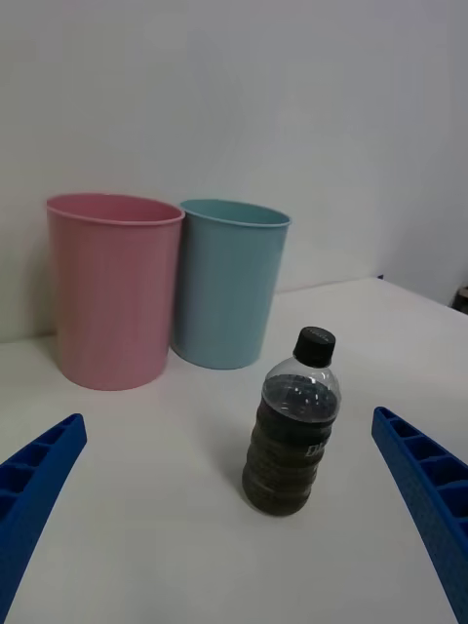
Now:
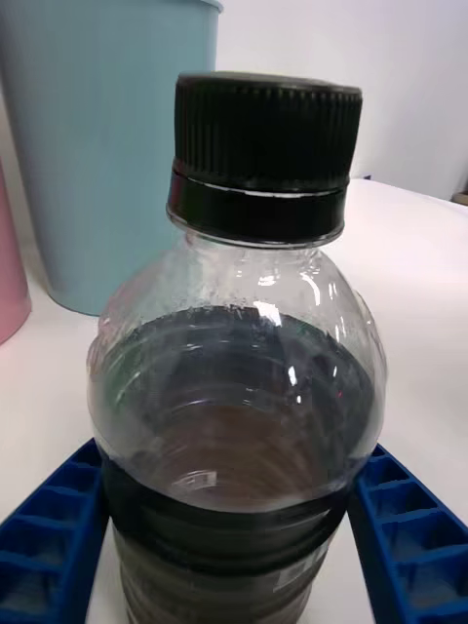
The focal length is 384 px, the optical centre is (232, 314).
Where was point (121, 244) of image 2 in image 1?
[227, 331]
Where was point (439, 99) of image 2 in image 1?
[439, 223]
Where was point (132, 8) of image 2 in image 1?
[255, 234]
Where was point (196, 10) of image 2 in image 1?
[282, 230]
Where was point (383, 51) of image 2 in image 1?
[393, 196]
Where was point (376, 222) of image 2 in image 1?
[378, 318]
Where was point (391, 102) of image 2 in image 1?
[399, 227]
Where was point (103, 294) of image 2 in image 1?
[212, 356]
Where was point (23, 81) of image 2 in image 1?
[199, 256]
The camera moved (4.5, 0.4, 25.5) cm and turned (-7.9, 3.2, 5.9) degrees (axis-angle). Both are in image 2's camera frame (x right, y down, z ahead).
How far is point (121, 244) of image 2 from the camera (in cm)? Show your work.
In image 1: (227, 331)
Lens distortion: small
With the camera's turn undone = (227, 331) rotated by (7.9, -3.2, -5.9) degrees = (205, 280)
Parallax in x = 205 - 121 = 84 px
Pixels from centre = 205 - 232 = -27 px
Depth = (focal length · move right - pixels from centre · move ahead) / parallax = (384 · 4.5 - (-27) · 25.5) / 84 = (1728 - (-688.5)) / 84 = 2416.5 / 84 = 28.8 cm
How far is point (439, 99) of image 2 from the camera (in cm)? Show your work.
In image 1: (439, 223)
Lens distortion: small
With the camera's turn undone = (439, 223) rotated by (7.9, -3.2, -5.9) degrees = (408, 148)
Parallax in y = 148 - 99 = 49 px
Pixels from centre = 148 - 314 = -166 px
Depth = (focal length · move down - pixels from centre · move ahead) / parallax = (384 · 0.4 - (-166) · 25.5) / 49 = (153.6 - (-4233)) / 49 = 4386.6 / 49 = 89.5 cm
